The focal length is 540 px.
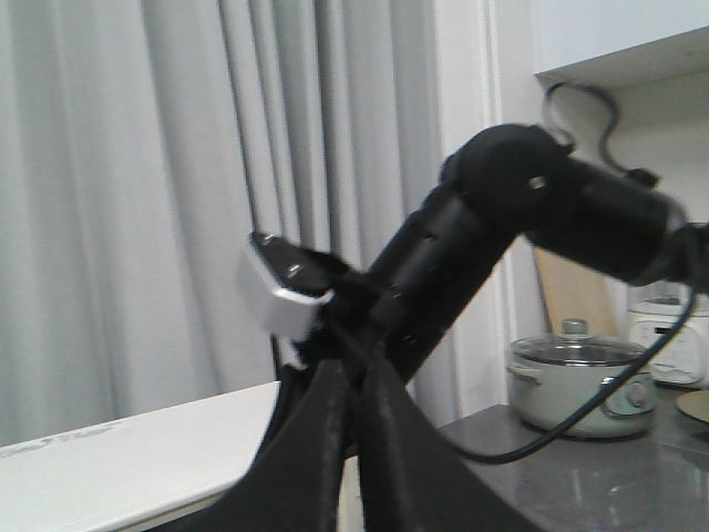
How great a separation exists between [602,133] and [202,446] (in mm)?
1357

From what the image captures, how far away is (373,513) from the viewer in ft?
0.277

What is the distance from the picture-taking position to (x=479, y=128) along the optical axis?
1.163 m

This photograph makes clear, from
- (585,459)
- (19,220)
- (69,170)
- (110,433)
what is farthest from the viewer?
(585,459)

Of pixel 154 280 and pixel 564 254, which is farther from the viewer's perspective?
pixel 154 280

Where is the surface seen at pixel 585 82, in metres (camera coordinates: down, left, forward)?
(-0.401, -0.573, 1.370)

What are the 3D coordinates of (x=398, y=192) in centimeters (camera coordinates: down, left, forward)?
(-9.5, -7.9, 100.9)

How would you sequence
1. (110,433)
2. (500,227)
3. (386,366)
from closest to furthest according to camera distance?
(386,366)
(500,227)
(110,433)

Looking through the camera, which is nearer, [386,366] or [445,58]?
[386,366]

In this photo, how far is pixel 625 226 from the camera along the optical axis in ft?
0.917

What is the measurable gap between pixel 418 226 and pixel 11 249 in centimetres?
50.9

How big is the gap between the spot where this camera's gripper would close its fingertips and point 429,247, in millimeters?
176

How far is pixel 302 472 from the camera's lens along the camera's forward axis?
72mm

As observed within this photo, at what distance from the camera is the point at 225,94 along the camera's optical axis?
76.6cm

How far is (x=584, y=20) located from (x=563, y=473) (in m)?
0.930

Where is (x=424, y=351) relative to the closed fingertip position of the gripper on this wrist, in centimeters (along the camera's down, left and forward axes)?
(2.4, -3.7, 17.3)

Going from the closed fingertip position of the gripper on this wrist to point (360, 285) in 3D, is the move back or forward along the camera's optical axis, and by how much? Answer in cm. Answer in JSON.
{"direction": "forward", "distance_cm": 15.8}

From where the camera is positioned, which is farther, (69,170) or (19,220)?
(69,170)

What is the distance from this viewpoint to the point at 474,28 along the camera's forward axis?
3.788ft

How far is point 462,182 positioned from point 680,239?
0.114 m

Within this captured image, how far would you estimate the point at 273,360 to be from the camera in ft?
2.730

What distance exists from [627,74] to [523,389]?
815 millimetres

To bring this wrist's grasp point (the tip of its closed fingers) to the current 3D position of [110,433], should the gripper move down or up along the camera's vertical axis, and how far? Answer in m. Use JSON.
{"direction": "down", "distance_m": 0.134}

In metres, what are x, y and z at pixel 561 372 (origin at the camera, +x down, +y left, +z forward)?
(0.222, -0.354, 0.947)

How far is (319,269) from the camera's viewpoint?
0.262 metres

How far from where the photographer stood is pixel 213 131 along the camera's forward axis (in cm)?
76.3

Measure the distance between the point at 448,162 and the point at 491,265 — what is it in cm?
6.3
